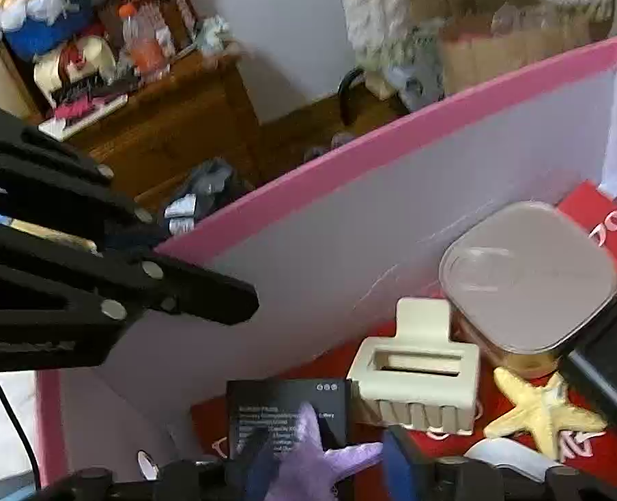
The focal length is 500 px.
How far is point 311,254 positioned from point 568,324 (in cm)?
11.2

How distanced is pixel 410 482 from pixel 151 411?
15.3cm

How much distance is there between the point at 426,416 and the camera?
0.631ft

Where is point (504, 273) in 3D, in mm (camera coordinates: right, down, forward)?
(88, 9, 216)

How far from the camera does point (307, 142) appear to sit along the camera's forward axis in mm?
1561

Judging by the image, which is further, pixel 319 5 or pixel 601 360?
pixel 319 5

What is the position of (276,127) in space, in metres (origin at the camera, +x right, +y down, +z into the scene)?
(-0.100, -0.388, 1.570)

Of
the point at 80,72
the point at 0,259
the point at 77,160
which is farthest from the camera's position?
the point at 80,72

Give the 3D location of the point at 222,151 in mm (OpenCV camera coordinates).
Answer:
(-193, -227, 1127)

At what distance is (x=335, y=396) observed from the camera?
0.612 feet

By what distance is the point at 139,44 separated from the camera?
982 mm

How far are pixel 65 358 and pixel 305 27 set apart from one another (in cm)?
145.6

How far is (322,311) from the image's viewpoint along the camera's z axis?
0.747 feet

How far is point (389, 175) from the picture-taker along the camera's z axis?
0.199m

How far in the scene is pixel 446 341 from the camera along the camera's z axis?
210mm

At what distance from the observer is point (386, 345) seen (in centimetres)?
21.2

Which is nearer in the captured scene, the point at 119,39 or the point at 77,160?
the point at 77,160

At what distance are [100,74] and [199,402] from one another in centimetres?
102.8

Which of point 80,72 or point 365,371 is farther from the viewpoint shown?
point 80,72

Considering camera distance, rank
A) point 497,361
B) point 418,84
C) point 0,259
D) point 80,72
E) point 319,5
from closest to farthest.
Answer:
point 0,259, point 497,361, point 80,72, point 418,84, point 319,5

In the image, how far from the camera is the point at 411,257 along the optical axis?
23.4 cm

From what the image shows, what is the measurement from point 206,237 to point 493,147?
5.12 inches

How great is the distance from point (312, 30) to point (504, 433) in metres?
1.437
